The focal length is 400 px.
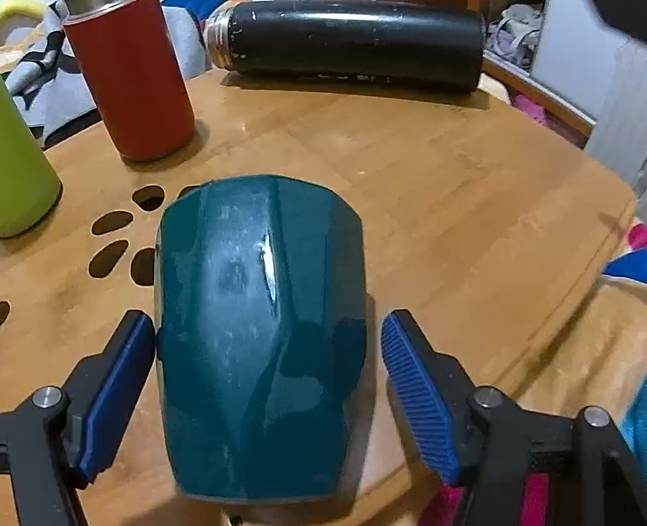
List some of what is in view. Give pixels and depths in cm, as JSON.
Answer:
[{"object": "teal cup", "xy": [262, 348], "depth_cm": 9.6}]

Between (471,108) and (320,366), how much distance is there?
240 millimetres

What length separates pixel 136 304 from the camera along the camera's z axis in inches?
7.00

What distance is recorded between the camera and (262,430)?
9.3cm

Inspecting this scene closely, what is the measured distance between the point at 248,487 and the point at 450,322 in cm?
10.9

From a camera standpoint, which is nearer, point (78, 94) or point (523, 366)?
point (523, 366)

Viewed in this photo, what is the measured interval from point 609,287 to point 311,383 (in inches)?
8.43

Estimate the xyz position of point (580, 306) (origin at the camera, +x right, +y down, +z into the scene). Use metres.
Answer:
(0.130, 0.026, 0.172)

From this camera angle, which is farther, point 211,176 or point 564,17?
point 564,17

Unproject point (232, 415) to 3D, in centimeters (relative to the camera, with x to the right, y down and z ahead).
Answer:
(-2.1, 3.8, 9.3)

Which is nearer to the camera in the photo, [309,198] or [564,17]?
[309,198]

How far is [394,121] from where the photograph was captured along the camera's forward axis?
0.256m

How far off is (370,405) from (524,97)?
1532 mm

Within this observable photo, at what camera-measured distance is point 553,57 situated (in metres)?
1.127

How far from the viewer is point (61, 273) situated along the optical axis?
19.0 centimetres

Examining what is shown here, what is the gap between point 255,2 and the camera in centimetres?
25.9

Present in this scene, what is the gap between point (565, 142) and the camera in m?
0.243

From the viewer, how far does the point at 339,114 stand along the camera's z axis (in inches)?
10.36
